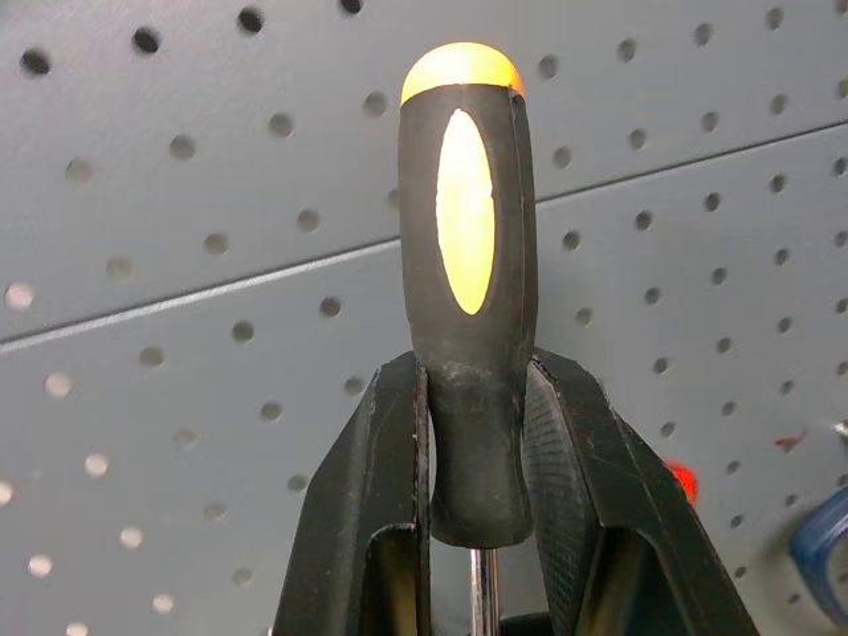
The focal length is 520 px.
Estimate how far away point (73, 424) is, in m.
0.148
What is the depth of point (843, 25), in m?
0.168
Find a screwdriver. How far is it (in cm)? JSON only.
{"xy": [464, 145], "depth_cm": 8.5}
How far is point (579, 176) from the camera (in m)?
0.161
